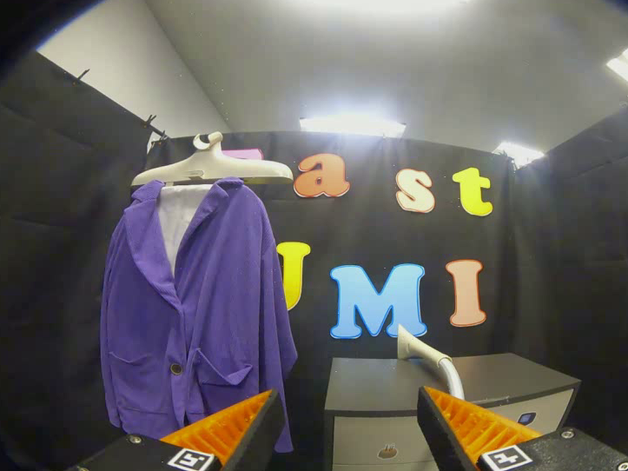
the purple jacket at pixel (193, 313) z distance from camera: 422 millimetres
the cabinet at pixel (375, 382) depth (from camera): 474 millimetres
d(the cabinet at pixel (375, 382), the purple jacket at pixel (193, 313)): 372 millimetres
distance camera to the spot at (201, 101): 2564 millimetres
